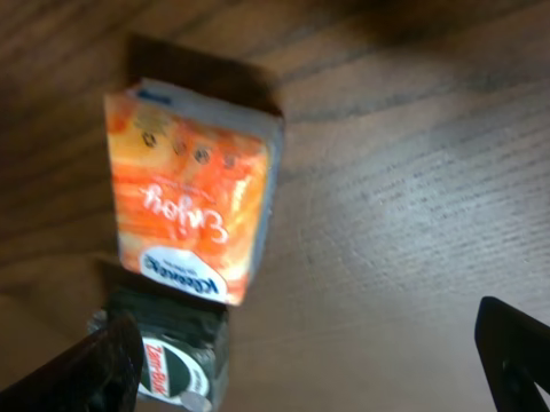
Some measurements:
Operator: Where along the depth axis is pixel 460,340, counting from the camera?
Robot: approximately 16 cm
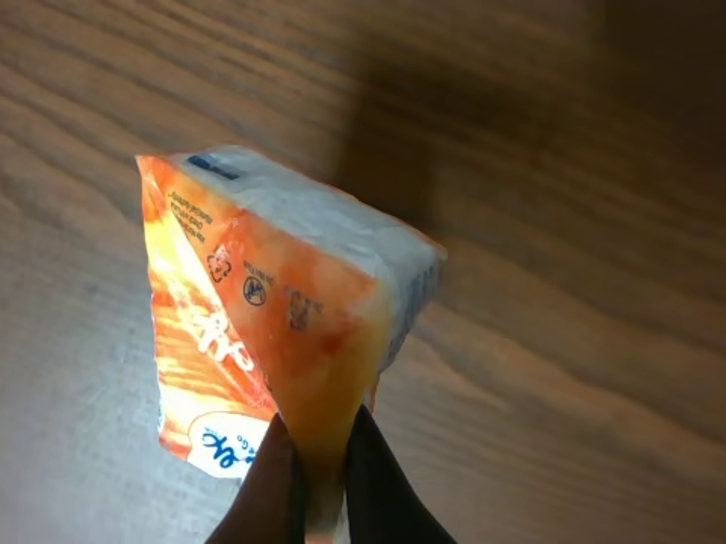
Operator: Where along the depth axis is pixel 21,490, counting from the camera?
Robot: approximately 19 cm
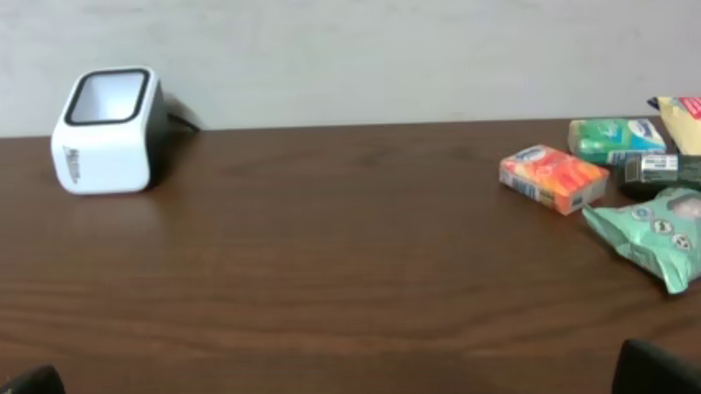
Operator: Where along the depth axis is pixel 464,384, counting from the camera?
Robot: approximately 30 cm
